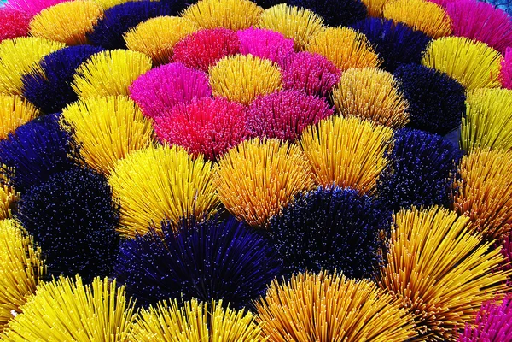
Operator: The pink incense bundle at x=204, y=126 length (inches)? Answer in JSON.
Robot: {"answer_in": 12.9}
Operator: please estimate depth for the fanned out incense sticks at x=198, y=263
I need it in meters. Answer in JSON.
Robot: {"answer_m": 1.961}
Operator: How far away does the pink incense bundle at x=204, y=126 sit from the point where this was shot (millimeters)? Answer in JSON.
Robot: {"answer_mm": 2379}
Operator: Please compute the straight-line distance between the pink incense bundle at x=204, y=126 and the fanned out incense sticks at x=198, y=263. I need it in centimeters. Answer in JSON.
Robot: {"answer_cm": 60.2}
